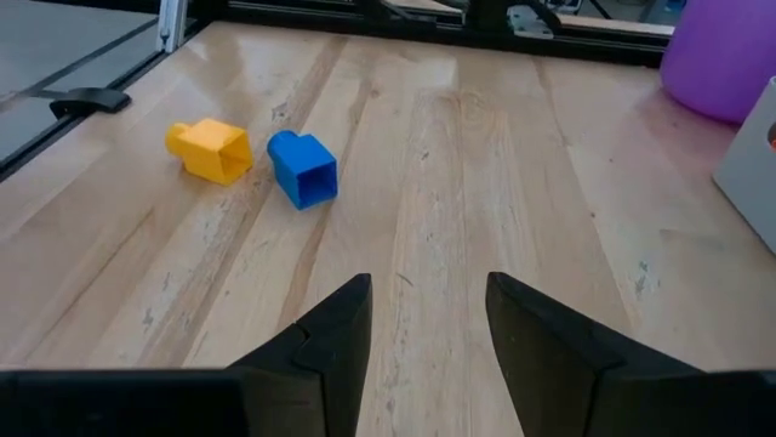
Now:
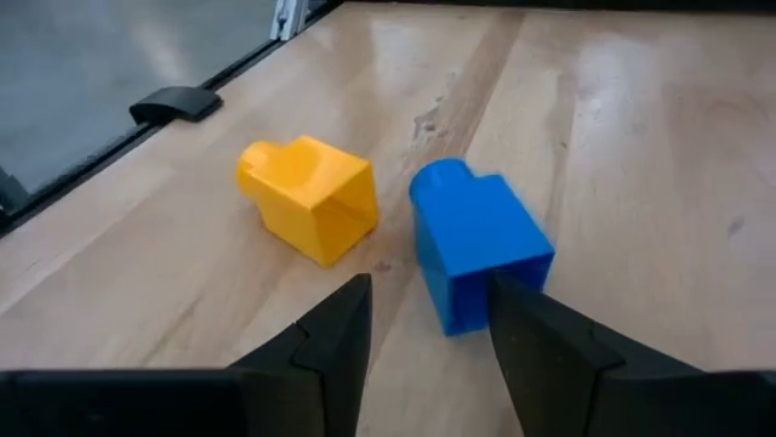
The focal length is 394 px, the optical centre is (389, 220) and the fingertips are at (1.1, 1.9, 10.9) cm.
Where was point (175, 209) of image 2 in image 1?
[120, 166]
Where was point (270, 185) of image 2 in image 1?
[193, 143]
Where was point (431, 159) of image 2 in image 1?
[279, 130]
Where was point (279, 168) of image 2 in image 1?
[196, 134]
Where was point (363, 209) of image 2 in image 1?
[244, 158]
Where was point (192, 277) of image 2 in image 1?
[146, 198]
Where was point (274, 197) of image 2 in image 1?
[195, 149]
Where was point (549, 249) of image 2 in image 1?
[334, 160]
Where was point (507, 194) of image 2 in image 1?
[314, 141]
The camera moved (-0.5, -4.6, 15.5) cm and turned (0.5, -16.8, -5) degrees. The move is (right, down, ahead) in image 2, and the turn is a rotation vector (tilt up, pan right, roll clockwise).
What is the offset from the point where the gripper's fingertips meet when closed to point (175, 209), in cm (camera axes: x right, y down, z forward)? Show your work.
Match in image 1: (120, 166)
Lens distortion: small
Without the rotation = (120, 166) rotated by (-0.5, 16.8, 5) degrees = (269, 161)
Disparity in x = 269 - 175 = 94 px
Pixels from centre = 269 - 389 = -120 px
Depth = (focal length × move right - pixels from centre × move ahead) / disparity = (394 × (-0.5) - (-120) × 15.5) / 94 = (-197 - (-1860)) / 94 = 1663 / 94 = 17.7 cm
Right of the camera = (x - centre x) × depth / focal length = (175 - 389) × 17.7 / 394 = -9.6 cm
Down from the camera = (y - centre y) × depth / focal length = (209 - 220) × 17.7 / 394 = -0.5 cm
From the fingertips = (right, down, depth) - fingertips = (-9.6, -0.5, 17.7) - (1.1, 1.9, 10.9) = (-10.7, -2.4, 6.8) cm
Between the fingers? no
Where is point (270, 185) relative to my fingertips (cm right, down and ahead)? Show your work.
Match in image 1: (193, 143)
Lens distortion: too large to triangulate
Estimated depth ≈ 14.2 cm
Right of the camera = (x - centre x) × depth / focal length = (270 - 389) × 14.2 / 394 = -4.3 cm
Down from the camera = (y - centre y) × depth / focal length = (185 - 220) × 14.2 / 394 = -1.3 cm
From the fingertips = (right, down, depth) - fingertips = (-4.3, -1.3, 14.2) - (1.1, 1.9, 10.9) = (-5.4, -3.2, 3.3) cm
Between the fingers? no
